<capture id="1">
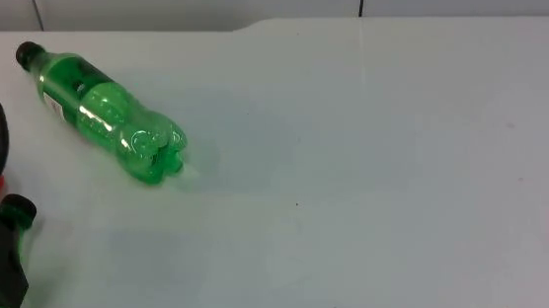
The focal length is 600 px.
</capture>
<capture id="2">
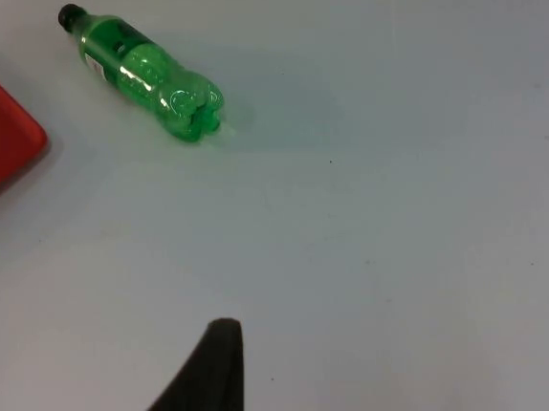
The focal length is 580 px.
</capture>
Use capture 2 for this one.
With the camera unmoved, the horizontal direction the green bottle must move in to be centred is right.
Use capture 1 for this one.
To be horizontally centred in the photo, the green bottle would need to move right.
